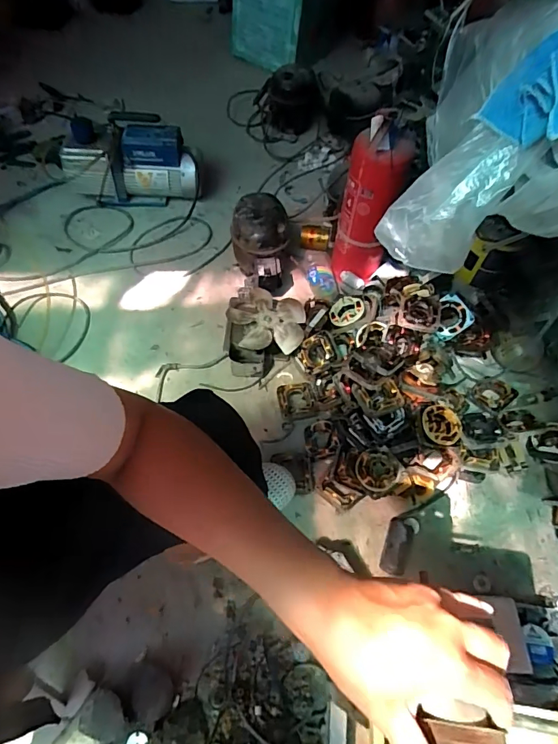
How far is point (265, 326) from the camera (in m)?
1.012
